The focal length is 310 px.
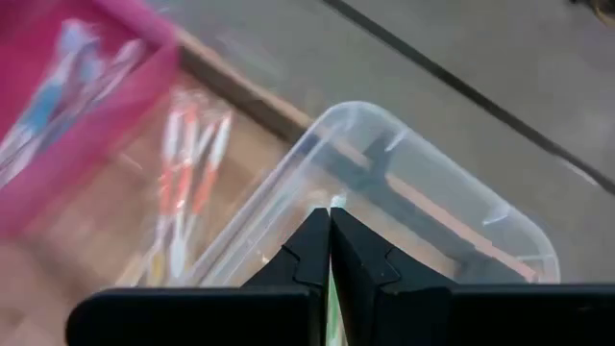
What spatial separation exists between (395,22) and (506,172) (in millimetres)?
913

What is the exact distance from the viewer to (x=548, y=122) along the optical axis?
1556mm

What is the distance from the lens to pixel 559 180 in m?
1.451

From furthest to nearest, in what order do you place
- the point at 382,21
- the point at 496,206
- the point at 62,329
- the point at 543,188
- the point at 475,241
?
the point at 382,21
the point at 543,188
the point at 475,241
the point at 62,329
the point at 496,206

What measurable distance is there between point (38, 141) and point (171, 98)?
0.413ft

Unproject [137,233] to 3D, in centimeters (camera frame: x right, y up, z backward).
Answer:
(-16.1, -6.0, -29.8)

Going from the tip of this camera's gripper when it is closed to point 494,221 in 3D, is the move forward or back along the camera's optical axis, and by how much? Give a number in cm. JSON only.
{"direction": "forward", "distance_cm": 10.7}

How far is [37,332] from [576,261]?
1.762m

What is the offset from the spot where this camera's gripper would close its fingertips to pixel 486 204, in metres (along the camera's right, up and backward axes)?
(0.113, -0.005, -0.104)

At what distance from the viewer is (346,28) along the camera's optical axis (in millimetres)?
1530

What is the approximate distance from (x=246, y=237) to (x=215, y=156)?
0.293 ft

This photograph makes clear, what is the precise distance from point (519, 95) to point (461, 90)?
0.329 m

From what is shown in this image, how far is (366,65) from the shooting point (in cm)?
147.9

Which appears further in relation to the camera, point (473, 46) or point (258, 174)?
point (473, 46)

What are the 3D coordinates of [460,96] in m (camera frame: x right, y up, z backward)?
(0.752, 0.359, -1.515)

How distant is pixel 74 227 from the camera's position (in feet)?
0.954

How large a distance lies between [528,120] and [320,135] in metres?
1.739

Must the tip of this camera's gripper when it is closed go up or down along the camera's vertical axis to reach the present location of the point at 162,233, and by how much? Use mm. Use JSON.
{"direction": "down", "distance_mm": 39}

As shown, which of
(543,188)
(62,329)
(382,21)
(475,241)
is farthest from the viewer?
(382,21)

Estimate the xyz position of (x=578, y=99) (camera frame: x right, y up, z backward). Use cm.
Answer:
(144.3, 37.5, -164.0)

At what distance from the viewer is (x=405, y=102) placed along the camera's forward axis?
1.448 m

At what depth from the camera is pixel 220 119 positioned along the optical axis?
337 mm

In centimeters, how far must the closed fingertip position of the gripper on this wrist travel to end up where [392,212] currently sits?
25.2

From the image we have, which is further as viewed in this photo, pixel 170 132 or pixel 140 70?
pixel 170 132

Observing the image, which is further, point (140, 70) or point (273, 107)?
point (273, 107)

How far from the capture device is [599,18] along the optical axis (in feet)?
6.139

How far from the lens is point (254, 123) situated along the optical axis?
0.352m
